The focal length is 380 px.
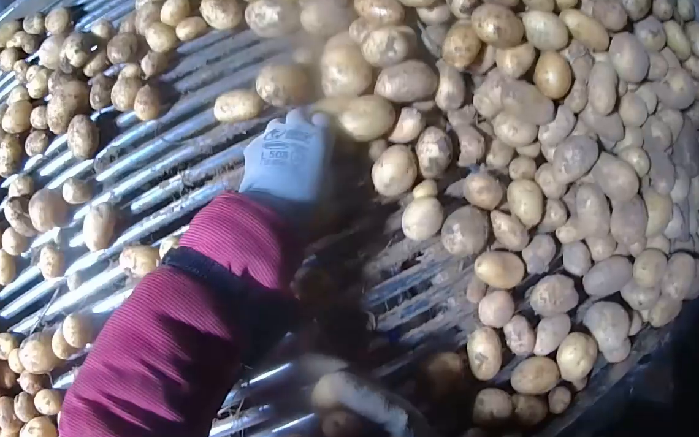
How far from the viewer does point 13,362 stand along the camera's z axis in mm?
303

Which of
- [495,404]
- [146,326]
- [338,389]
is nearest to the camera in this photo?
[146,326]

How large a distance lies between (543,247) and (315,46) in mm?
355

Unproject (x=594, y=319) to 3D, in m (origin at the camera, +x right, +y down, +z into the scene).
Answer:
(0.302, 0.113, 0.377)

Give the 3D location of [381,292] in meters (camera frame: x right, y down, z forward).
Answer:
(0.035, 0.077, 0.390)

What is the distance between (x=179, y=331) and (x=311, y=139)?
7.78 inches

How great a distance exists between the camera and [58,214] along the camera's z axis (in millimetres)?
354

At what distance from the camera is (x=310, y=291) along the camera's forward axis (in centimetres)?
38.5

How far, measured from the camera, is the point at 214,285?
0.260 metres

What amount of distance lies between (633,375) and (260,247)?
1.609 feet

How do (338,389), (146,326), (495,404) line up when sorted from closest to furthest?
(146,326) < (338,389) < (495,404)

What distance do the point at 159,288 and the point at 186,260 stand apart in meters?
0.034

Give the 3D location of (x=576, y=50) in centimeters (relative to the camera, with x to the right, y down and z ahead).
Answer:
(26.1, -19.4, 34.1)

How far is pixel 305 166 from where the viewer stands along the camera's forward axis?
326mm

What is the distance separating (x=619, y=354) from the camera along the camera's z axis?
0.355 metres

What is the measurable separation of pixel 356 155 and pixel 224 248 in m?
0.193

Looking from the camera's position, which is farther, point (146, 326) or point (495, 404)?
point (495, 404)

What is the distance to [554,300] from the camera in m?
0.374

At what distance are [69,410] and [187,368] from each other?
94mm

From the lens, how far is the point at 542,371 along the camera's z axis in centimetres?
34.8

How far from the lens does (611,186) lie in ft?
1.108
